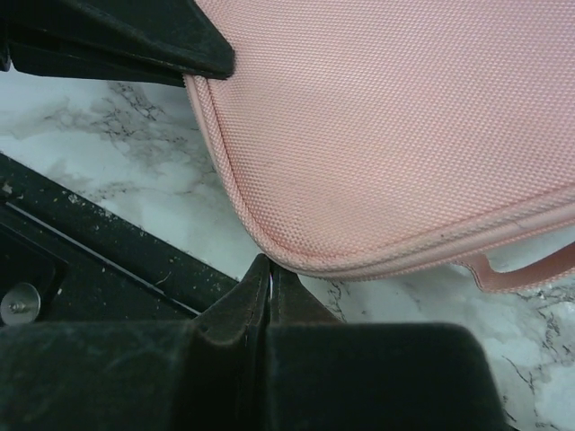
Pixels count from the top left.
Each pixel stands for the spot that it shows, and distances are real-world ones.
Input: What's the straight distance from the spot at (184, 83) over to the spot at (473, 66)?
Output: 111 millimetres
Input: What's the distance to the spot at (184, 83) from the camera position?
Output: 148 millimetres
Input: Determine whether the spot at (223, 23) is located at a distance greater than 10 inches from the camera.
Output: No
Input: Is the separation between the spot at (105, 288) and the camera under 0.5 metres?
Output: Yes
